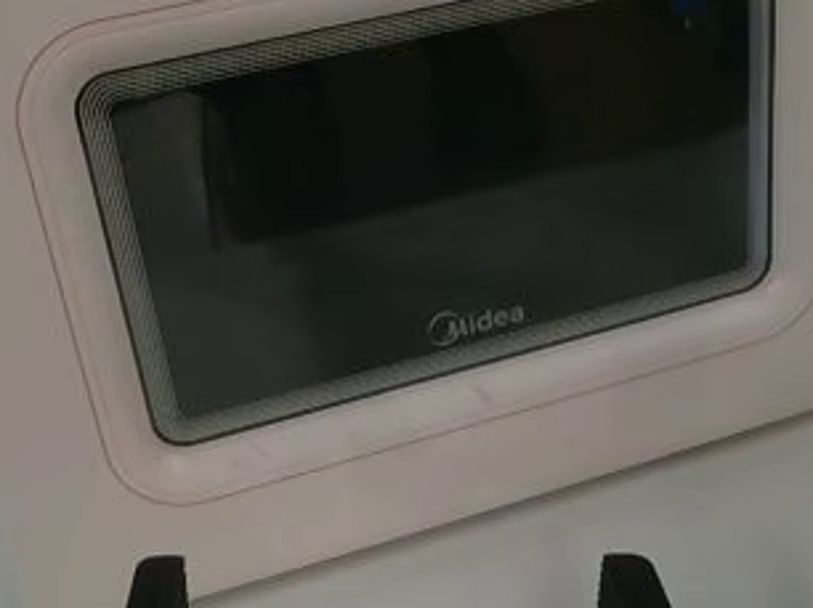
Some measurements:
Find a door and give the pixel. column 431, row 203
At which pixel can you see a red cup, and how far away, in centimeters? The camera can't see the red cup from here.
